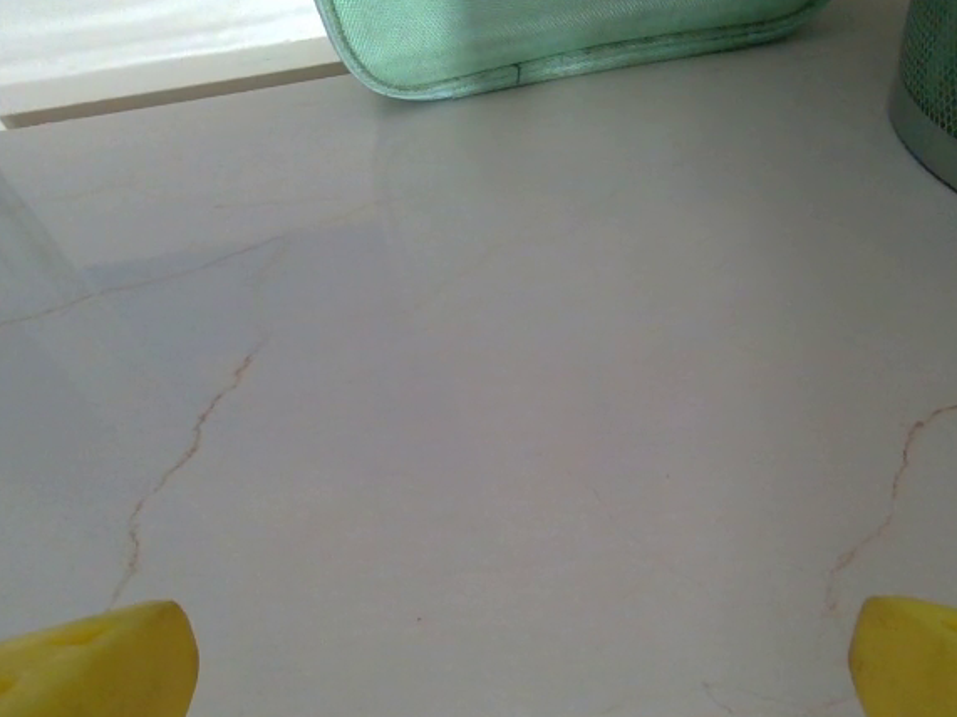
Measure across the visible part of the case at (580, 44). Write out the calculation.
Physical size ≈ 21.3 cm
Opposite edges: (332, 44), (758, 44)
Size in the image = 758 − 332 = 426 px
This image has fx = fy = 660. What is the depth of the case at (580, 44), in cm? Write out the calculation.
Depth = focal length × physical size / size in the image = 660 × 21.3 / 426 = 33.0 cm
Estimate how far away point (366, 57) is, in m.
0.312
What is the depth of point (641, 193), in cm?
26.6
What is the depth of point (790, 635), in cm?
14.8
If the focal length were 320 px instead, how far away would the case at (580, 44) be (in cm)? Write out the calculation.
Depth = focal length × physical size / size in the image = 320 × 21.3 / 426 = 16.0 cm
